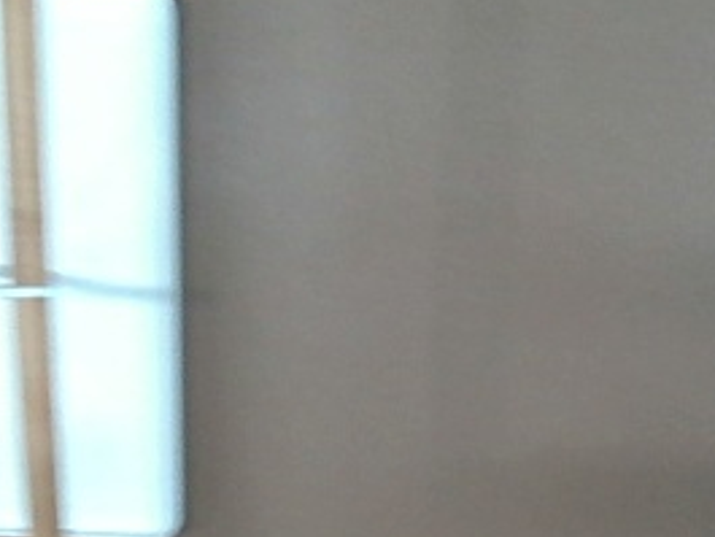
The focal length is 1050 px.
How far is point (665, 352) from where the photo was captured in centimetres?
45.1

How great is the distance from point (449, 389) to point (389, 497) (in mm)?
56

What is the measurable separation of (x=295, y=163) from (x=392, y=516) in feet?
0.53

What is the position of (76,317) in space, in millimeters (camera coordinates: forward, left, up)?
(466, 121, -22)

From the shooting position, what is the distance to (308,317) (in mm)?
464

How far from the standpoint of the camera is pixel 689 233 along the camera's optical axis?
1.468ft

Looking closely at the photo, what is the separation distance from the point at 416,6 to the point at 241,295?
143 mm

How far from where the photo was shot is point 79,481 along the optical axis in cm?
47.0

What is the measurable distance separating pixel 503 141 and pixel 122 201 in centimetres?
16.4

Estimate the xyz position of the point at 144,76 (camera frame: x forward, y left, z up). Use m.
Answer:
(0.457, 0.088, 0.078)

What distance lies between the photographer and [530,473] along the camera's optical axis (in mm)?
459

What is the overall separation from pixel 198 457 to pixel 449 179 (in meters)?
0.17

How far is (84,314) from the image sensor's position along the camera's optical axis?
46.5cm

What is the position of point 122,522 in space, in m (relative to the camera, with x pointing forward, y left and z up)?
(0.469, 0.106, -0.114)

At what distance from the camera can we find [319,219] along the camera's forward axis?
0.46 meters

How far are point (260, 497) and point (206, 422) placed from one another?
42 mm

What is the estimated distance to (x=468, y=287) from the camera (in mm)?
457

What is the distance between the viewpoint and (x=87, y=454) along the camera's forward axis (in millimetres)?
469
